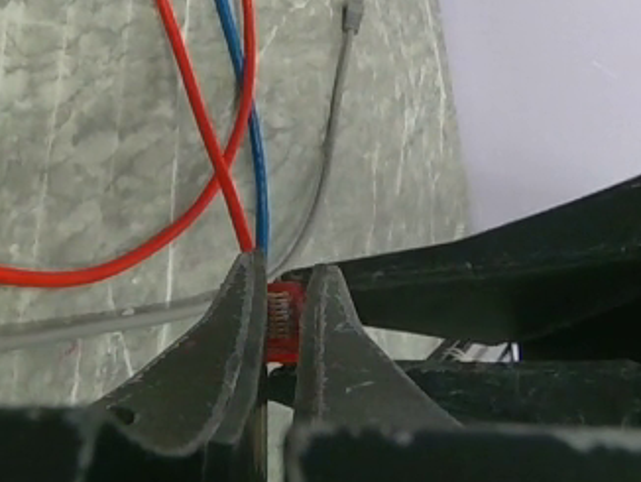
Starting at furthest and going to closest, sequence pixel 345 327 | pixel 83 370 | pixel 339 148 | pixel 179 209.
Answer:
pixel 339 148 → pixel 179 209 → pixel 83 370 → pixel 345 327

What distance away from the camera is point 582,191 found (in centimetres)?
77.5

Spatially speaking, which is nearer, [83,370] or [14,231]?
[14,231]

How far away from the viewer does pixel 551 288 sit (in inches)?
6.83

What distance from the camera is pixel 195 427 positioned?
73mm

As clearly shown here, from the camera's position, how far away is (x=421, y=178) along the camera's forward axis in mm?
671

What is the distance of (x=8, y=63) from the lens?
28.5 cm

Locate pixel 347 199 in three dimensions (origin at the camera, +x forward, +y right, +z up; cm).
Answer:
(53.3, 1.8, 2.9)

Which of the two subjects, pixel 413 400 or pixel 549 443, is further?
pixel 413 400

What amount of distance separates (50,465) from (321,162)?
1.555 feet

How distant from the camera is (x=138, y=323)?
339 millimetres

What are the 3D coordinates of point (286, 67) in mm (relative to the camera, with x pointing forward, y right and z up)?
(470, -21, 107)

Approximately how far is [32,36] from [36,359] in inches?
4.88

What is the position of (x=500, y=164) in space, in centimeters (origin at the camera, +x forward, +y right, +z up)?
(80.8, 19.0, 8.2)

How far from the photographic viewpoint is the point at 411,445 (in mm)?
34

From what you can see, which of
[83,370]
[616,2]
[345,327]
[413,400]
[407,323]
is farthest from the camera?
[616,2]

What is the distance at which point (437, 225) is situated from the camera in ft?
2.288

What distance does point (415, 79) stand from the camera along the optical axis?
67.6cm

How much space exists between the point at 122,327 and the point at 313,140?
210mm

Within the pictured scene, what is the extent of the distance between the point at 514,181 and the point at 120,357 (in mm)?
568

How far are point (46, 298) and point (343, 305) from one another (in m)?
0.209

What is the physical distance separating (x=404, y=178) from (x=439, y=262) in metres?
0.465

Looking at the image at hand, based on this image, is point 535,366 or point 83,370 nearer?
point 535,366
